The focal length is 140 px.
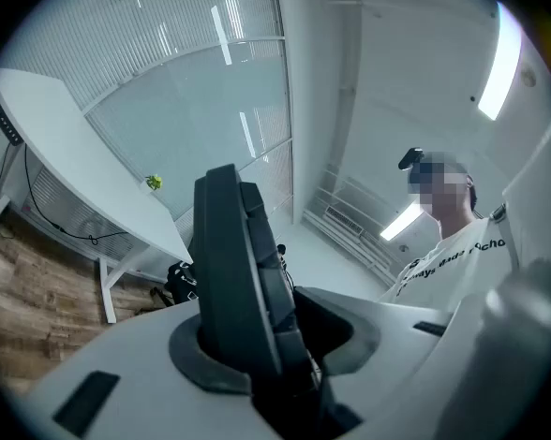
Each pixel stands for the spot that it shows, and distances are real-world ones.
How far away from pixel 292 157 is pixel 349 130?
111.5cm

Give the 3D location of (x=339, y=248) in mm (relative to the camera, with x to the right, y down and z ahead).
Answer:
(1477, 657, 3074)

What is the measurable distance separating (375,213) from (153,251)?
3502 millimetres

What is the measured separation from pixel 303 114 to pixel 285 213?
170.7 cm

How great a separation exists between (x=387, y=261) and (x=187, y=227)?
11.776 feet

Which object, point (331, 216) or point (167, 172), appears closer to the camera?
point (167, 172)

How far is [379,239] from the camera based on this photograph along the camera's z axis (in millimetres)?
2694

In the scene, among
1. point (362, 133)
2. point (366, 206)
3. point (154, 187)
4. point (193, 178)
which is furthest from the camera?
point (366, 206)

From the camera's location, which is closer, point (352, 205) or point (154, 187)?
point (154, 187)

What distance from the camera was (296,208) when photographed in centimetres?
286.0

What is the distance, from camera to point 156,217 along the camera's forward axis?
0.698 meters

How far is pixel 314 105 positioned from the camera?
139.4cm

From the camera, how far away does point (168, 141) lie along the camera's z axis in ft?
2.457

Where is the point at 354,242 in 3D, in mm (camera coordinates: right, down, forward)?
(1665, 482, 2749)

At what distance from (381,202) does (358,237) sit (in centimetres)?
84.4

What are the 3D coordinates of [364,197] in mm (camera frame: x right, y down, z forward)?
(1717, -444, 2485)

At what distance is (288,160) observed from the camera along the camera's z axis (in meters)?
1.766

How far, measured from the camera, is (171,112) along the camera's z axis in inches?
25.35

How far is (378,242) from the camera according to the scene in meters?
2.675

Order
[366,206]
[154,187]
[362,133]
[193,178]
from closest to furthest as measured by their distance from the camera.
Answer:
[154,187]
[193,178]
[362,133]
[366,206]

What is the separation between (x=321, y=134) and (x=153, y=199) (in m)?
2.202

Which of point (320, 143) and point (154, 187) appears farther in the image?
point (320, 143)

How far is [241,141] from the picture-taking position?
1.163m
